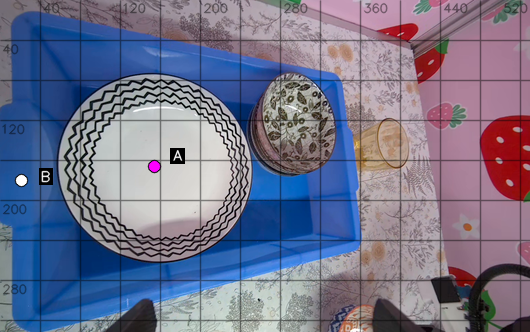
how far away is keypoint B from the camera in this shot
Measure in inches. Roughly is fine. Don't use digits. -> seven inches
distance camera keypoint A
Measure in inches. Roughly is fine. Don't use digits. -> eleven inches
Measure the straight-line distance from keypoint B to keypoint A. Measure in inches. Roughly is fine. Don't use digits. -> five inches
